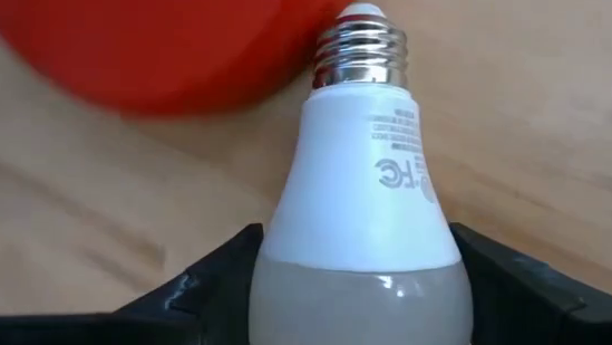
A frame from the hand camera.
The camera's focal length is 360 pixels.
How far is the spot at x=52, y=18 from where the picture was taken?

112 millimetres.

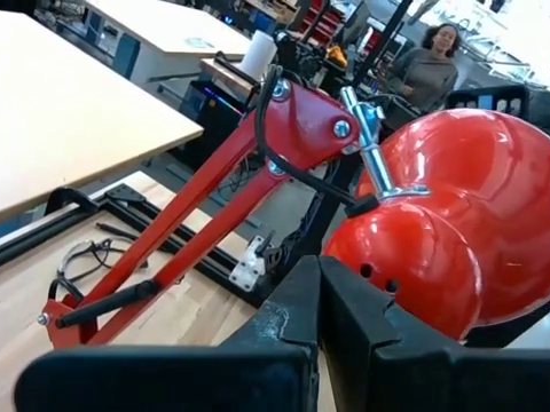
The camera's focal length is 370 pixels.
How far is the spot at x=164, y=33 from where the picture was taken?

2142 millimetres.

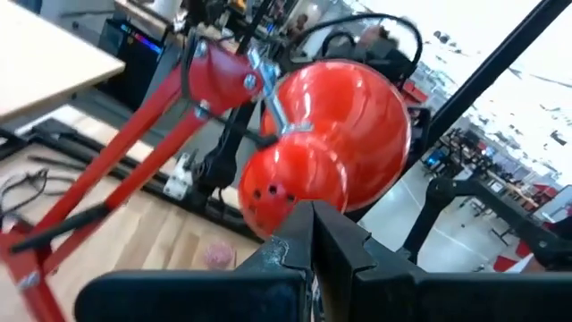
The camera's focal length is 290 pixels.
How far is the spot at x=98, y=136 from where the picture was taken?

745 millimetres.

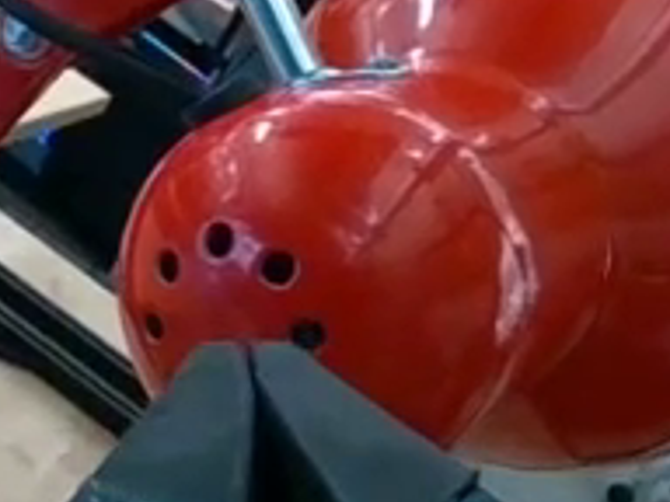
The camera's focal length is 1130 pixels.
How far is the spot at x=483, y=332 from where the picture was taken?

158 millimetres.

